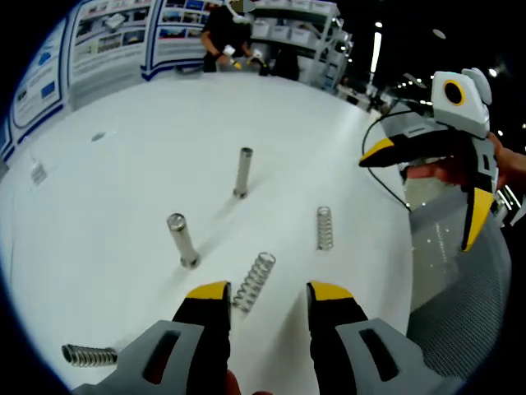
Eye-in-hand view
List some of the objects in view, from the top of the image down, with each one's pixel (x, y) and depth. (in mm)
- white storage bin: [305, 63], 1712 mm
- metal bolt: [240, 191], 187 mm
- metal bolt: [177, 224], 90 mm
- metal spring: [325, 228], 177 mm
- metal spring: [245, 298], 118 mm

